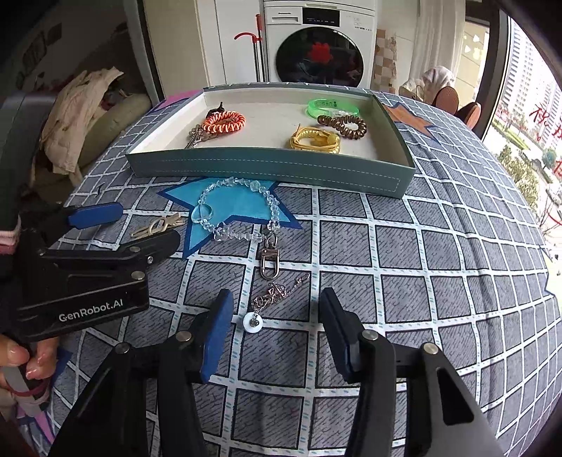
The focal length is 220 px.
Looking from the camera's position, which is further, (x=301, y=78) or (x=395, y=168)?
(x=301, y=78)

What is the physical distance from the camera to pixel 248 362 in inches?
4.18

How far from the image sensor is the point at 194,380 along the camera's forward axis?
0.060 m

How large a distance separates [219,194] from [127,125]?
0.956 m

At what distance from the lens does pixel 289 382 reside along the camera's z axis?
0.098 meters

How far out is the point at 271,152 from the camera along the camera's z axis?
160 mm

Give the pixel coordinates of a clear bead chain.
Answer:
(239, 211)

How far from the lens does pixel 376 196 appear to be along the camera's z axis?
0.174 metres

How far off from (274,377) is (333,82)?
134.1cm

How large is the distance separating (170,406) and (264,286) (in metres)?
0.096

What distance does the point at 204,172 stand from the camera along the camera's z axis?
0.190 metres

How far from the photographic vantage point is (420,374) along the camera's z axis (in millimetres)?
52

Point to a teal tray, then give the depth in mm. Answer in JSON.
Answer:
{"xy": [267, 165], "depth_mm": 172}

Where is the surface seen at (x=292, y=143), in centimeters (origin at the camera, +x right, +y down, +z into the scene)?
(1.7, -9.6, 19.9)

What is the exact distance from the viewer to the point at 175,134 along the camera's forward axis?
261mm

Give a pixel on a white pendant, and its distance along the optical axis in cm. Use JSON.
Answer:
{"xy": [253, 323], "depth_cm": 11.4}

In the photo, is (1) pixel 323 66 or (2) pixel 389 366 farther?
(1) pixel 323 66

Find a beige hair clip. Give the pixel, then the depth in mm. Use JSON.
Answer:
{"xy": [158, 225], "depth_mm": 165}

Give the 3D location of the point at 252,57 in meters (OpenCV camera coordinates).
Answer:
(-0.128, -1.037, 0.895)

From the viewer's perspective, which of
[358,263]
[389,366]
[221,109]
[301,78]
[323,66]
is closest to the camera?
[389,366]

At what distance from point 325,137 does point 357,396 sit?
0.226m
